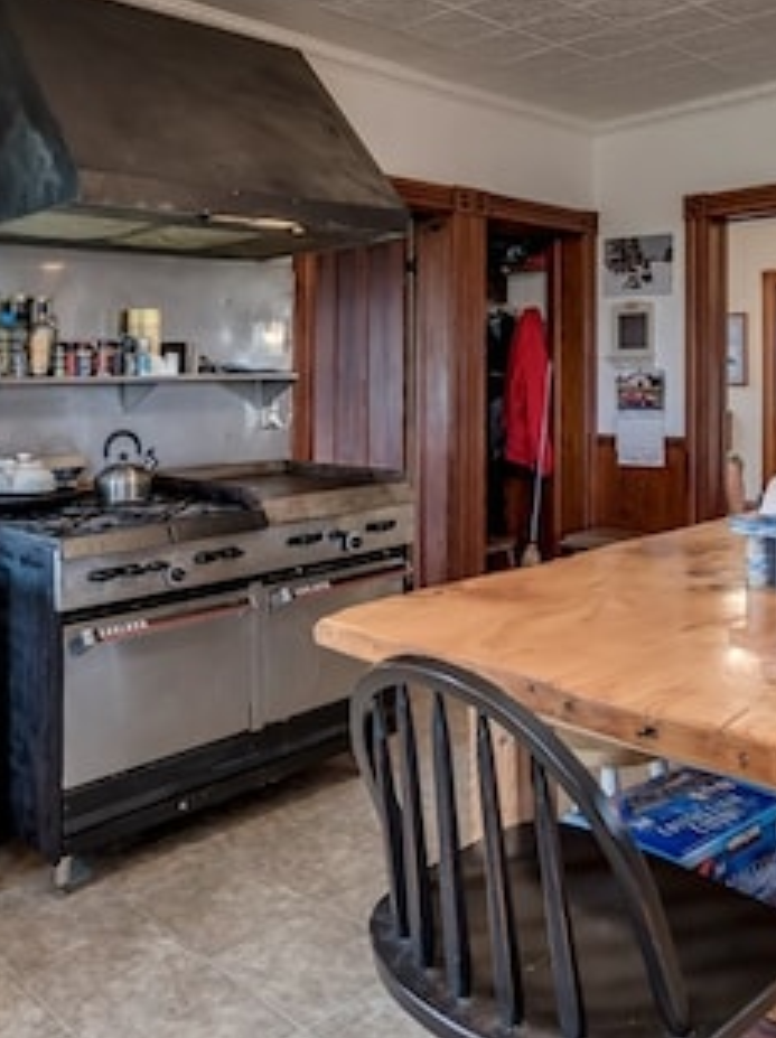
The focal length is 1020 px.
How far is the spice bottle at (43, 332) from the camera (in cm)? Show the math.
Edges: (44, 298), (39, 377)
Actual size ≈ 25.7 cm
Apparent size = √((44 − 39)² + (377 − 298)²) = 79 px
Depth = focal length × actual size / apparent size = 1020 × 25.7 / 79 = 331.8 cm
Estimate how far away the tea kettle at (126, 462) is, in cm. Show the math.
Edges: (125, 427), (125, 506)
Actual size ≈ 24.9 cm
Apparent size = 506 − 427 = 79 px
Depth = focal length × actual size / apparent size = 1020 × 24.9 / 79 = 321.5 cm
